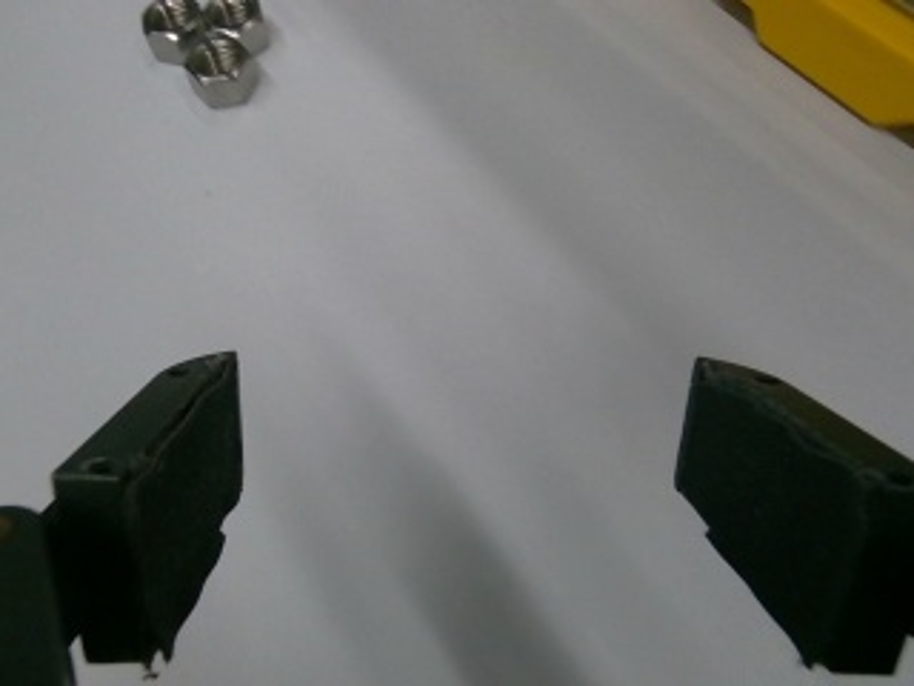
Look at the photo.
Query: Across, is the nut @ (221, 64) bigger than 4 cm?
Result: no
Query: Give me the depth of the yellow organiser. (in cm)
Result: roughly 18.4 cm
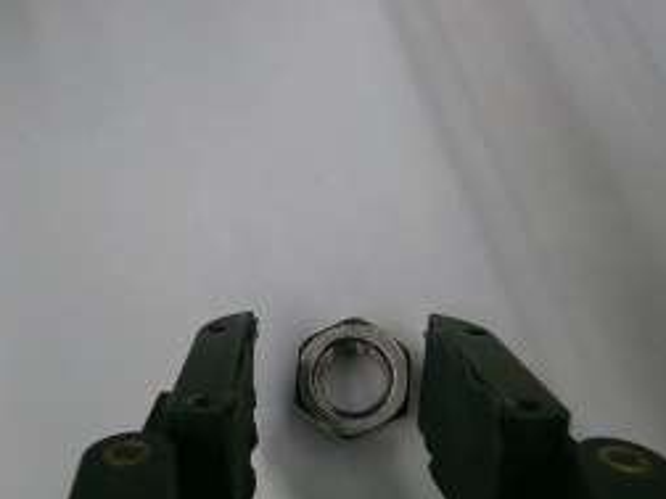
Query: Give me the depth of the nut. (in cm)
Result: roughly 9.6 cm
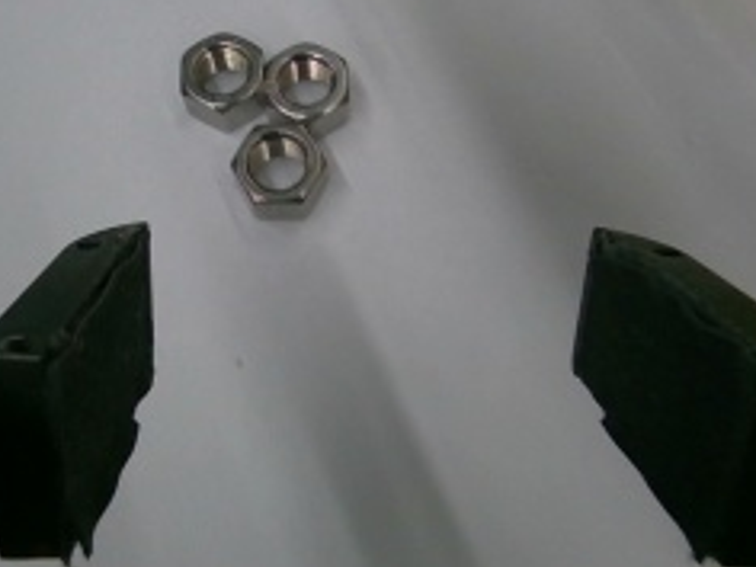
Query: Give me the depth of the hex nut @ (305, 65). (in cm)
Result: roughly 18.3 cm
